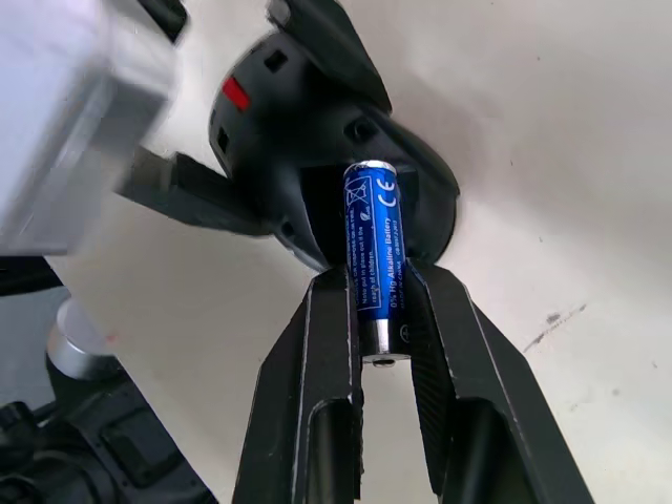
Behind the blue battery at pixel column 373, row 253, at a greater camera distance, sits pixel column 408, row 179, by 3.5 cm.
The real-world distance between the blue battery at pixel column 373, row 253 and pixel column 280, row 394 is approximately 4.2 cm.
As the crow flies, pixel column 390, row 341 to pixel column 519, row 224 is 8.1 cm.
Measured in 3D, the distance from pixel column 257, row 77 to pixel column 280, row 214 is 5.1 cm.
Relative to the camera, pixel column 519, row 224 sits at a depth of 14.1 cm.
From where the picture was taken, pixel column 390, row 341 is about 8.6 cm away.
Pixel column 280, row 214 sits 13.7 cm from the camera.
